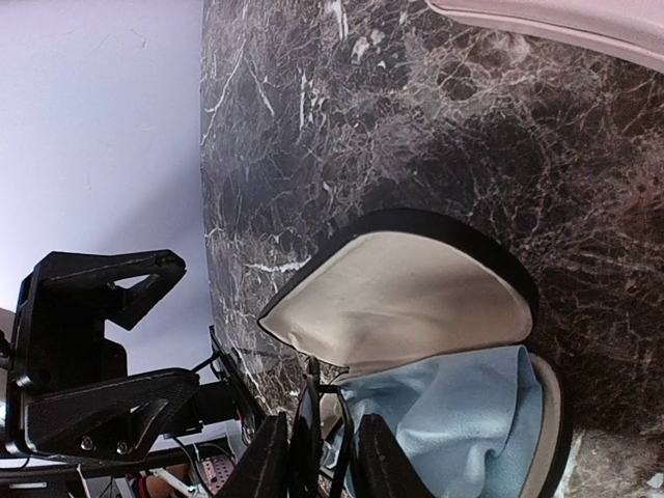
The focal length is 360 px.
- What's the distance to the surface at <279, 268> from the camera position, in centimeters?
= 29.3
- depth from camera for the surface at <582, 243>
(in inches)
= 3.3
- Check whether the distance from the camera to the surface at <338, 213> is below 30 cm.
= yes
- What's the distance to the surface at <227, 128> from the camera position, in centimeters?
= 40.6
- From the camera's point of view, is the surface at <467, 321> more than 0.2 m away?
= no
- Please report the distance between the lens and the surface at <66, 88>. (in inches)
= 19.6
